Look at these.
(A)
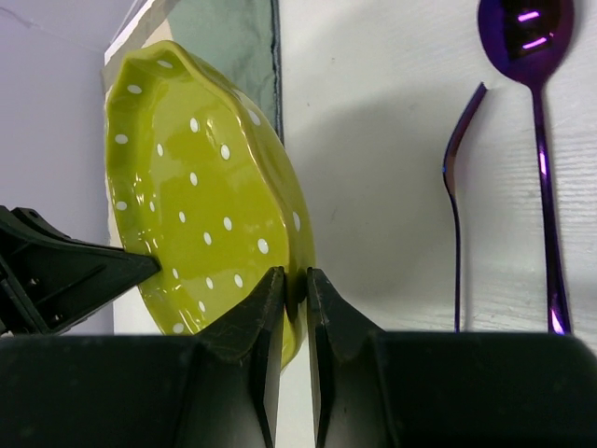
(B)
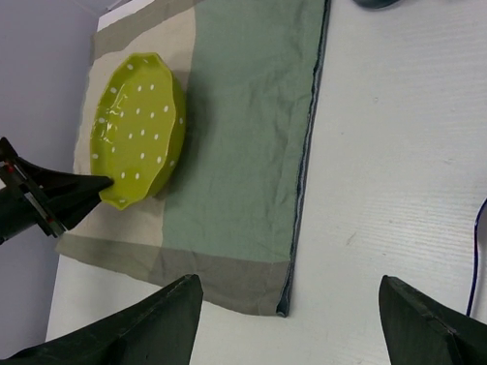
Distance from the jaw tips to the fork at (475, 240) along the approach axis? 7.9 centimetres
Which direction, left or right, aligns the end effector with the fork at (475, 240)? Right
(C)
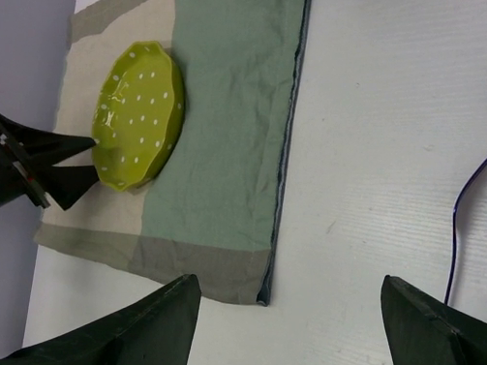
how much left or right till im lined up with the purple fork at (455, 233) Right: 10.9 centimetres
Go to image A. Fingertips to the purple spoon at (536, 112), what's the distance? 14.2 centimetres
